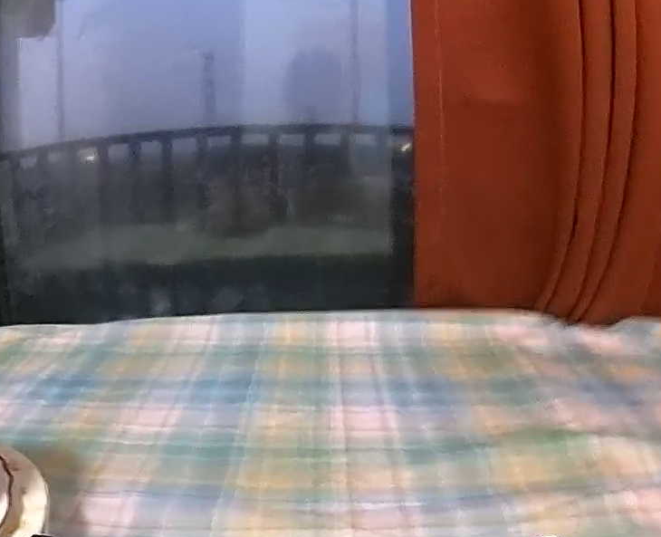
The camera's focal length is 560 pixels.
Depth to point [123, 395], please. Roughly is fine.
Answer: 46cm
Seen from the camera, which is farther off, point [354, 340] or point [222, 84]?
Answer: point [222, 84]
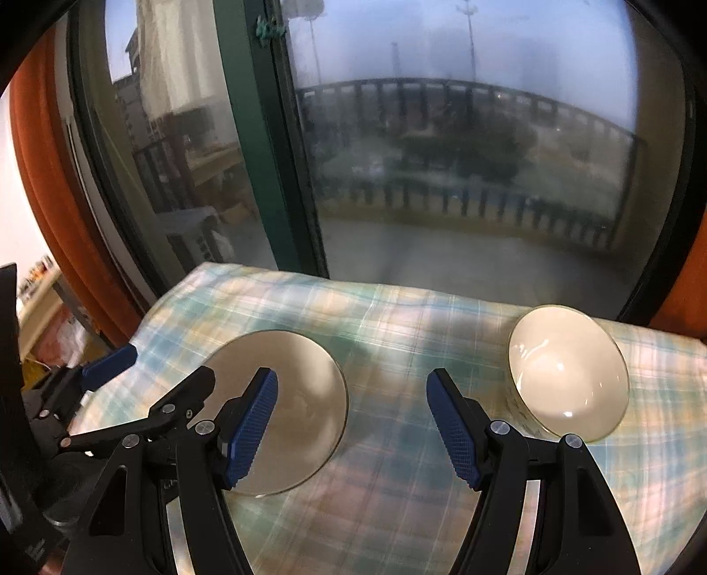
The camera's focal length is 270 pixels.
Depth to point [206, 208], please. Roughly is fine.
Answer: 68cm
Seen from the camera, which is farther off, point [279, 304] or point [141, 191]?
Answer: point [141, 191]
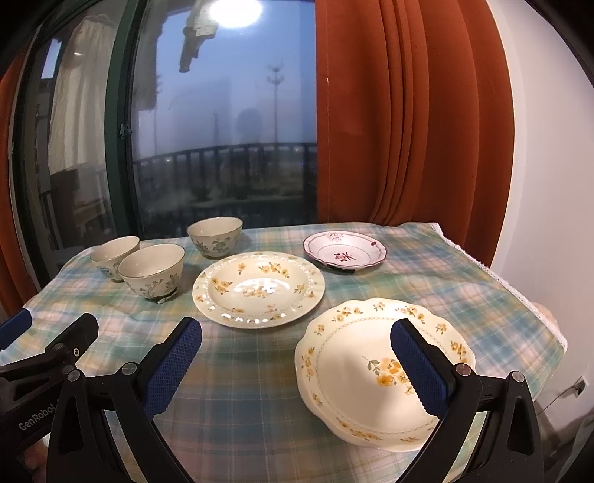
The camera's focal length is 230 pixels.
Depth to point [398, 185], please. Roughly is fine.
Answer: 56cm
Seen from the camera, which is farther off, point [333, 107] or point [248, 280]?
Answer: point [333, 107]
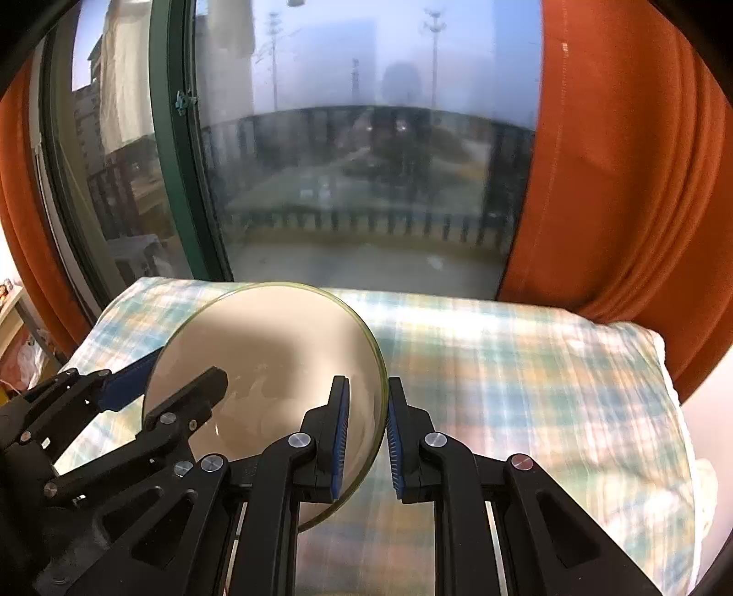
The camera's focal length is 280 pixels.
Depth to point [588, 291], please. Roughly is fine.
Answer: 36cm
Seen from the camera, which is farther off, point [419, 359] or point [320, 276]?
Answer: point [320, 276]
